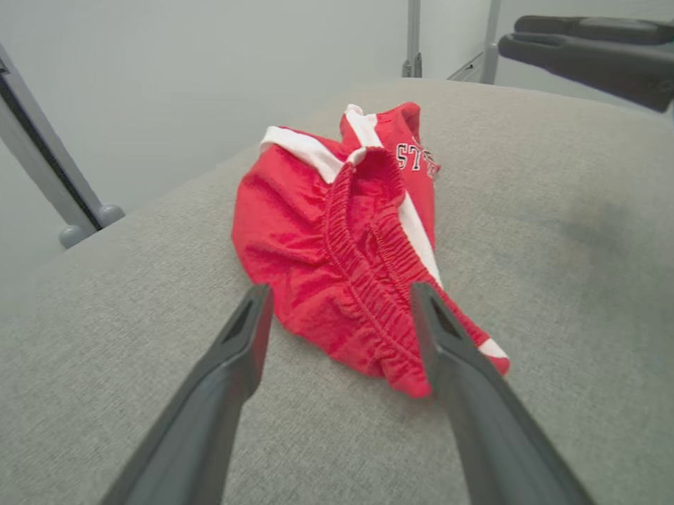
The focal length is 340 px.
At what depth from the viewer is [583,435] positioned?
154 millimetres

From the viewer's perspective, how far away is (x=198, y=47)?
2.110 ft

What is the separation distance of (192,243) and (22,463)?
0.170m

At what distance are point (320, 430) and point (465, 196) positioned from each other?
0.213 m

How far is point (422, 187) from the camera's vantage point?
0.804ft

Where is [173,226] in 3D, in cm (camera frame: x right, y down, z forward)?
(-14.5, -2.3, 31.2)

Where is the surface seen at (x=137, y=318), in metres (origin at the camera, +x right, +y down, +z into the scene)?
(-0.132, 0.044, 0.228)

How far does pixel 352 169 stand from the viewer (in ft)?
0.766

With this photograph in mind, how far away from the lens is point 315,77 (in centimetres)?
87.8

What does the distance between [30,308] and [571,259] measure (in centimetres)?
39.6

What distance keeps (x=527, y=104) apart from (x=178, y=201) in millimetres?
426

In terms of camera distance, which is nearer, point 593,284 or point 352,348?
point 352,348

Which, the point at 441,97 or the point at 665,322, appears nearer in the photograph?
the point at 665,322

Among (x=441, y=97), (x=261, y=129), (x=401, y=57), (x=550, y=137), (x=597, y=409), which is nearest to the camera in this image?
(x=597, y=409)

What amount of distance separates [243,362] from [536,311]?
0.188 m

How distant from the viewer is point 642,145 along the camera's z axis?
0.333 m

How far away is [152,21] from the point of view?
57.2cm

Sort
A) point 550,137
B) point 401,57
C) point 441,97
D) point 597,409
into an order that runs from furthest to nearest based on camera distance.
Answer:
point 401,57, point 441,97, point 550,137, point 597,409

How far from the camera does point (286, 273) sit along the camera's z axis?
20.7 centimetres

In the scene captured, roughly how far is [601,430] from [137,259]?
12.82 inches

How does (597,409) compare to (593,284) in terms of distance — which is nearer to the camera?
(597,409)

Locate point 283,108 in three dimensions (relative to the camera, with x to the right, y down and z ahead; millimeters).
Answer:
(-126, -345, 842)

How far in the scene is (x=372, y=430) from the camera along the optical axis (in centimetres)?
16.1
